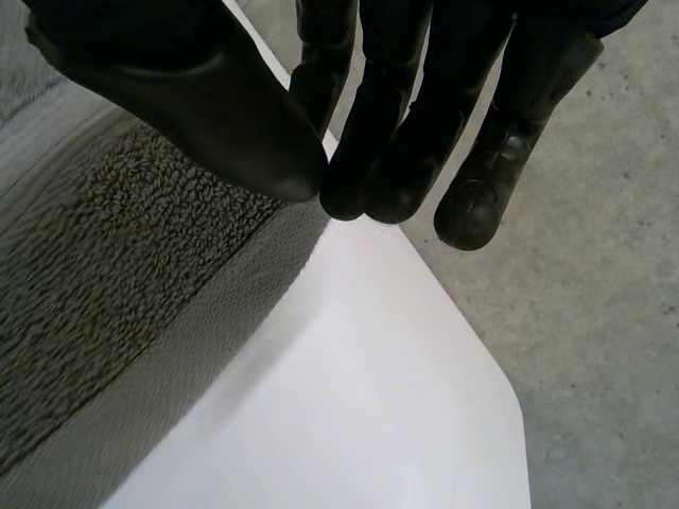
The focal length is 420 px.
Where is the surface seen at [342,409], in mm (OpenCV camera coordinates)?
(4, 102, 268)

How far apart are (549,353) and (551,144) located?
10.60 inches

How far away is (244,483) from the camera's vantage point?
187 millimetres

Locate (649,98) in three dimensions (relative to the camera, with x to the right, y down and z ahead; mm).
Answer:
(327, -160, 431)

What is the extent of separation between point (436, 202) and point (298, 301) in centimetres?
30.6

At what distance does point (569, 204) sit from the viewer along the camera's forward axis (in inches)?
19.16

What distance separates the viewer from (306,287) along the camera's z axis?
30.9 cm

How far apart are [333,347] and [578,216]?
0.360m

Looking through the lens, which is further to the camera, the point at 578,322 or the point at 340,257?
the point at 578,322

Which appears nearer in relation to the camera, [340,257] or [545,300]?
[340,257]

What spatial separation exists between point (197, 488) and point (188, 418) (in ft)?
0.096

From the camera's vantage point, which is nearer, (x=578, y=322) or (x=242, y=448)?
(x=242, y=448)

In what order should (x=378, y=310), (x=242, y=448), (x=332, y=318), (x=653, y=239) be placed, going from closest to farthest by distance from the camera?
(x=242, y=448)
(x=332, y=318)
(x=378, y=310)
(x=653, y=239)

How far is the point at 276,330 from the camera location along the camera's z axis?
261 mm

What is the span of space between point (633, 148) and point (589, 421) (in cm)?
35.7

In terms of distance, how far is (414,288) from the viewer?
482 millimetres

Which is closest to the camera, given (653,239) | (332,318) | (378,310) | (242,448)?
(242,448)

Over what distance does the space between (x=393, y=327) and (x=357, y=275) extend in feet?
0.192

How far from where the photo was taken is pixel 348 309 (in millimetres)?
343

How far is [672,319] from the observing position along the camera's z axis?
486mm

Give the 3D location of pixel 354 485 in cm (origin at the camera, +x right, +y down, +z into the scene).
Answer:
(1.1, 13.5, 23.9)

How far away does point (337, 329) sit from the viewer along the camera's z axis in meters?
0.314

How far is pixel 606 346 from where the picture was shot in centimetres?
52.0
